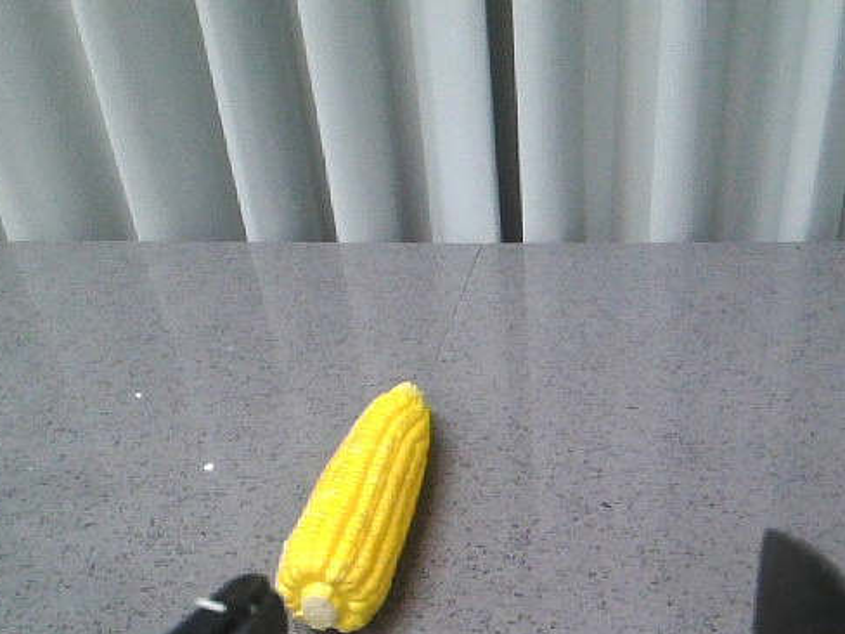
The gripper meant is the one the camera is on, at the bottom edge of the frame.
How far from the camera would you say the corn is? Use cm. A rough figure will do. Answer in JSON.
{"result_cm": 36}
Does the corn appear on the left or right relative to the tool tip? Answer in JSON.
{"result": "left"}
